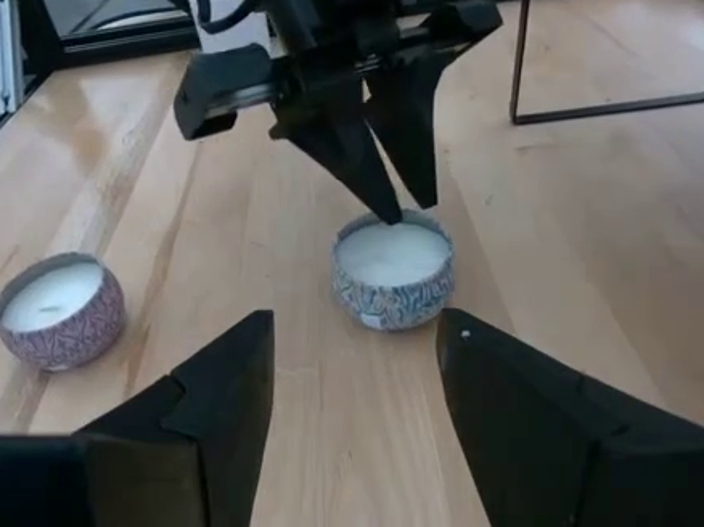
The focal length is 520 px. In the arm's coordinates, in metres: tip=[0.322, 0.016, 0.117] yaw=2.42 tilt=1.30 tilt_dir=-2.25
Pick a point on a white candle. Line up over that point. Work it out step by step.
White candle: pixel (57, 294)
Where the gripper would land: below the image
Error right in the image ≈ -0.152 m
Error up in the image ≈ 0.120 m
Image right, in the arm's axes = (cos(yaw), sin(yaw)) = (cos(2.42), sin(2.42)) = (-0.751, 0.661)
Image up, in the arm's axes = (-sin(yaw), cos(yaw)) = (-0.661, -0.751)
Move = error right × image right + error up × image up = -0.152 × (-0.751, 0.661) + 0.120 × (-0.661, -0.751) = (0.035, -0.191) m
New position = tip + move = (0.322, 0.016) + (0.035, -0.191) = (0.357, -0.175) m
Length of the move = √(0.035² + (-0.191)²) = 0.194 m
Lined up already (within 0.02 m)? 0.194 ≥ 0.02, so no
